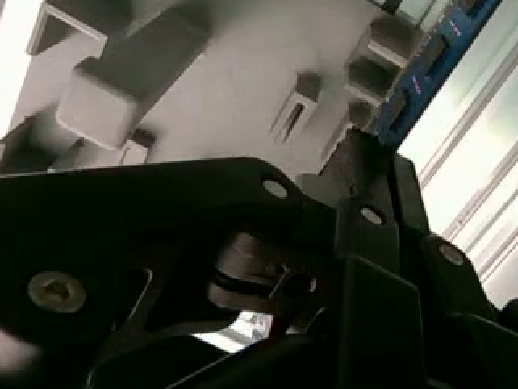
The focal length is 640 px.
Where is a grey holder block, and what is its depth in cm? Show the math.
Location: (112, 91)
Endpoints: (105, 53), (158, 98)
Span in the image = √((158 − 105)² + (98 − 53)²) = 70 px
Actual span ≈ 2.9 cm
Distance = focal length × actual span ÷ span in the image = 640 × 2.9 ÷ 70 = 26.5 cm
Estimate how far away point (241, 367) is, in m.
0.081
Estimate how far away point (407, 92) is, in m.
0.166
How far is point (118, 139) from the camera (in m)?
0.262
